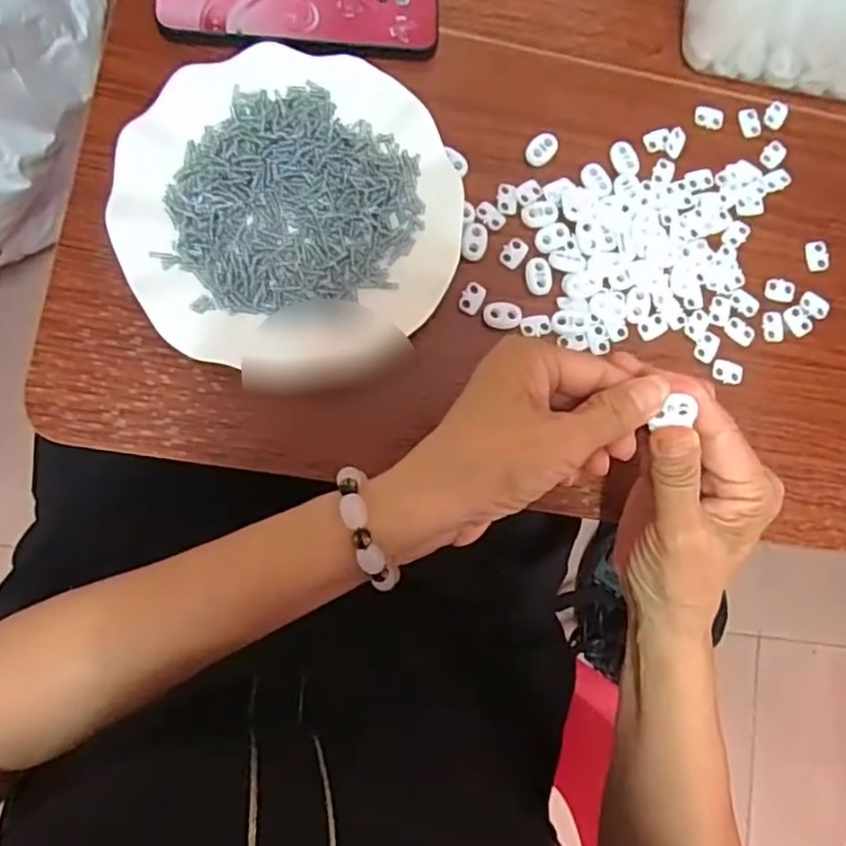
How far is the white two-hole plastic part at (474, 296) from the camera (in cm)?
38.4
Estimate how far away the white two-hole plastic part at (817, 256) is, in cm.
41.7
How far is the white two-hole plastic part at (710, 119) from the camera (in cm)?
42.3
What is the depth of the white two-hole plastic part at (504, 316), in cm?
38.5
